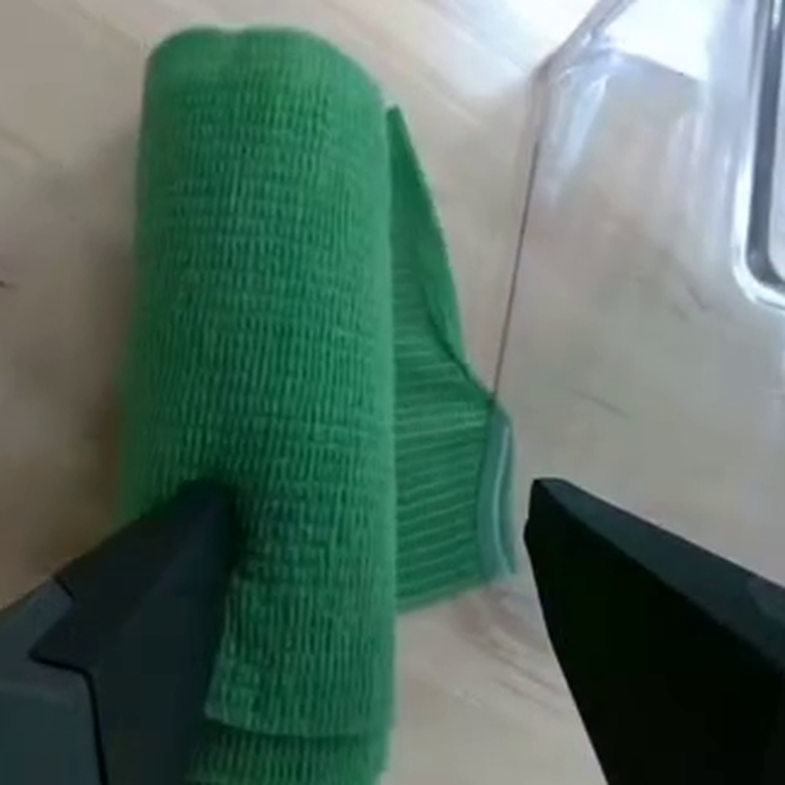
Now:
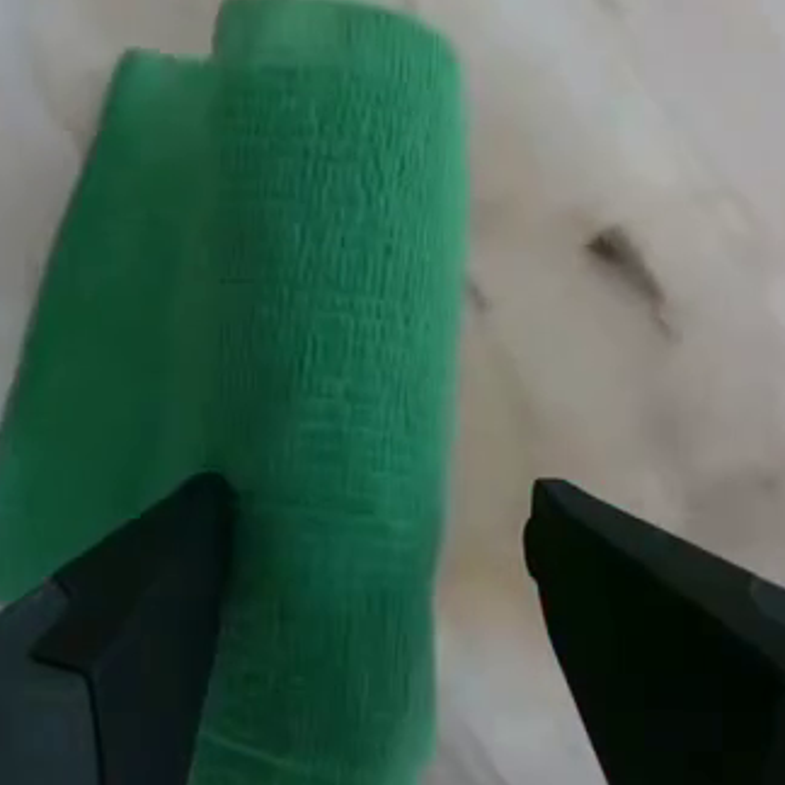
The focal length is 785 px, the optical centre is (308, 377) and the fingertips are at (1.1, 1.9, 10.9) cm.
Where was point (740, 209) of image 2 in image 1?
[24, 149]
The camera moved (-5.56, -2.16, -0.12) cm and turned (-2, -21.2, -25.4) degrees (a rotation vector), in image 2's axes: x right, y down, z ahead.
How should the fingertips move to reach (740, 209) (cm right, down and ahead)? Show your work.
Same point in image 1: (24, 149)
Lens distortion: small
Corrected for the turn = (24, 149) rotated by (2, 21.2, 25.4) degrees = (441, 94)
Shift in x = 441 - 740 = -299 px
Pixels from centre = 441 - 308 = 133 px
Depth = (focal length * move right - pixels from centre * move ahead) / shift = (785 * (-5.56) - 133 * (-0.12)) / (-299) = (-4364.6 - (-15.96)) / (-299) = -4348.64 / (-299) = 14.5 cm
Right of the camera = (x - centre x) * depth / focal length = (740 - 308) * 14.5 / 785 = 8.0 cm
Down from the camera = (y - centre y) * depth / focal length = (209 - 377) * 14.5 / 785 = -3.1 cm
From the fingertips = (right, down, depth) - fingertips = (8.0, -3.1, 14.5) - (1.1, 1.9, 10.9) = (6.9, -5.0, 3.6) cm
If I closed now, would that point be between the fingertips? no
